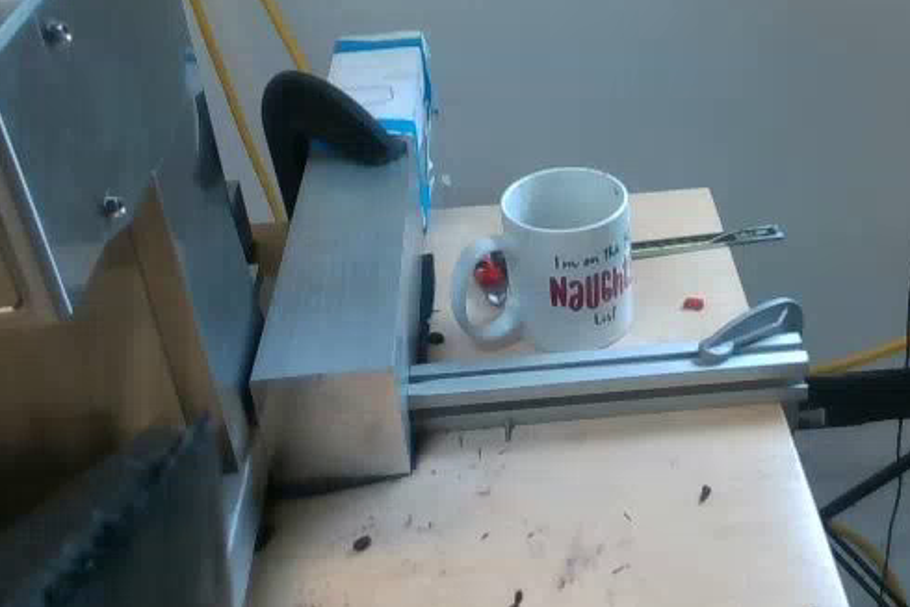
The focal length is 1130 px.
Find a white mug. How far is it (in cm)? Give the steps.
Location: (563, 244)
Edge pixels: (459, 258), (630, 258)
Size in the image = 630 - 459 = 171 px
True size ~ 11.0 cm
Distance from the camera = focal length * true size / size in the image = 1130 * 11.0 / 171 = 72.7 cm
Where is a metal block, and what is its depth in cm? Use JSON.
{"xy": [340, 327], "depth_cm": 63.9}
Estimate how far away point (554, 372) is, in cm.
67.5
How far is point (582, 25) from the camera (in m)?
1.34
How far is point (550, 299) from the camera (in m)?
0.72
